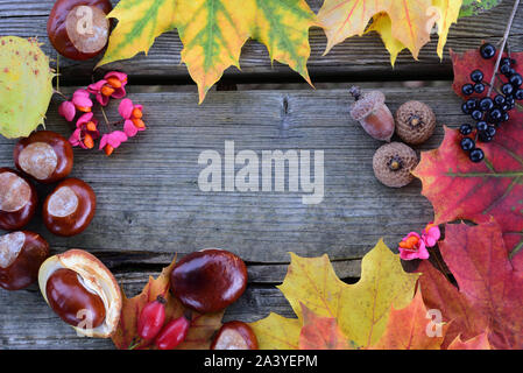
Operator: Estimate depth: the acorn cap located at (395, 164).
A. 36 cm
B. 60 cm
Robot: A
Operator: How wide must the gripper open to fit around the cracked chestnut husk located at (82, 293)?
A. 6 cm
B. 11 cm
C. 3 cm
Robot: C
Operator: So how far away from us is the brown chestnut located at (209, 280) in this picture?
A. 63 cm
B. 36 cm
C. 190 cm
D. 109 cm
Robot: B
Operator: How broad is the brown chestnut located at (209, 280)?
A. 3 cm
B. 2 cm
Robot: A
